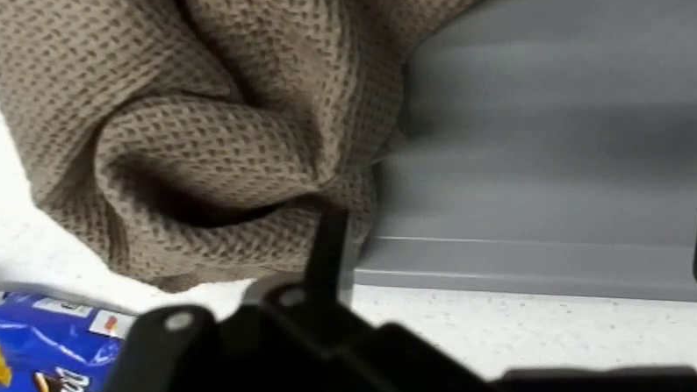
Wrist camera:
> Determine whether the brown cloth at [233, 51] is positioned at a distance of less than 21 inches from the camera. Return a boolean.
True
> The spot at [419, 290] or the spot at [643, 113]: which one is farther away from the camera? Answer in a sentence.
Given the spot at [419, 290] and the spot at [643, 113], the farther one from the lens is the spot at [419, 290].
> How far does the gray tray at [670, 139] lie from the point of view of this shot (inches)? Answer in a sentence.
The gray tray at [670, 139] lies at roughly 10 inches from the camera.
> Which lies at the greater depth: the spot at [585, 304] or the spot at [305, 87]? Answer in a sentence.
Comparing the spot at [305, 87] and the spot at [585, 304], the more distant object is the spot at [585, 304].
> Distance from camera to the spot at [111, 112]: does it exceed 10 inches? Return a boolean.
False
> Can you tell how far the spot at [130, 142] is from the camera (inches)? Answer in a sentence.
The depth at the spot at [130, 142] is 8 inches.
